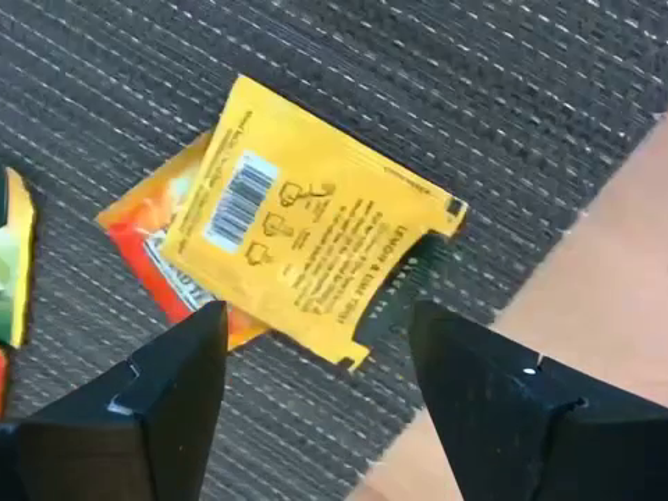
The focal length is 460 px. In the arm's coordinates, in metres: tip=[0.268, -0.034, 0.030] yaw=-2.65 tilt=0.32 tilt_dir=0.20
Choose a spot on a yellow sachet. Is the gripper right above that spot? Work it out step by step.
Yellow sachet: pixel (309, 228)
Going straight down, the gripper lands at: (352, 279)
Offset right in the picture ≈ -0.014 m
Offset up in the picture ≈ 0.016 m
Picture right, in the arm's axes = (cos(yaw), sin(yaw)) = (cos(-2.65), sin(-2.65)) = (-0.882, -0.472)
Picture up, in the arm's axes = (-sin(yaw), cos(yaw)) = (0.472, -0.882)
Move = offset right × picture right + offset up × picture up = -0.014 × (-0.882, -0.472) + 0.016 × (0.472, -0.882) = (0.020, -0.008) m
Target = tip + move = (0.268, -0.034) + (0.020, -0.008) = (0.288, -0.042) m
Length of the move = √(0.020² + (-0.008)²) = 0.022 m
Lined up (within 0.02 m)? 0.022 ≥ 0.02, so no
